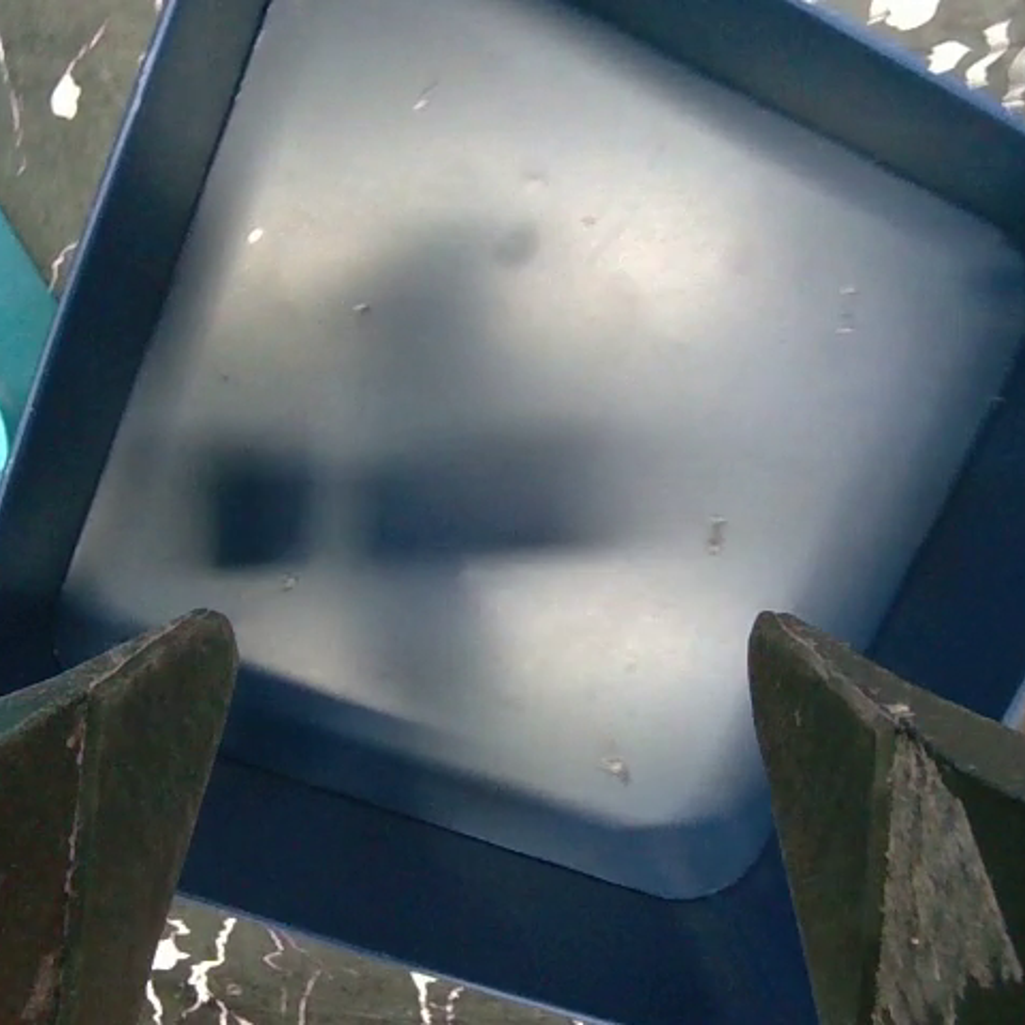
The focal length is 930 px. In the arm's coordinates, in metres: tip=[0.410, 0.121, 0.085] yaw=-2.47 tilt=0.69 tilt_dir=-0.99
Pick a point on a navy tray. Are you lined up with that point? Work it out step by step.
Navy tray: pixel (603, 336)
Where the gripper would land if lowered straight down: (472, 544)
Error right in the picture ≈ 0.029 m
Error up in the picture ≈ 0.047 m
Picture right, in the arm's axes = (cos(yaw), sin(yaw)) = (cos(-2.47), sin(-2.47)) = (-0.783, -0.622)
Picture up, in the arm's axes = (-sin(yaw), cos(yaw)) = (0.622, -0.783)
Move = error right × picture right + error up × picture up = 0.029 × (-0.783, -0.622) + 0.047 × (0.622, -0.783) = (0.007, -0.055) m
New position = tip + move = (0.410, 0.121) + (0.007, -0.055) = (0.417, 0.066) m
Distance to move = √(0.007² + (-0.055)²) = 0.055 m
Lined up (within 0.02 m)? 0.055 ≥ 0.02, so no
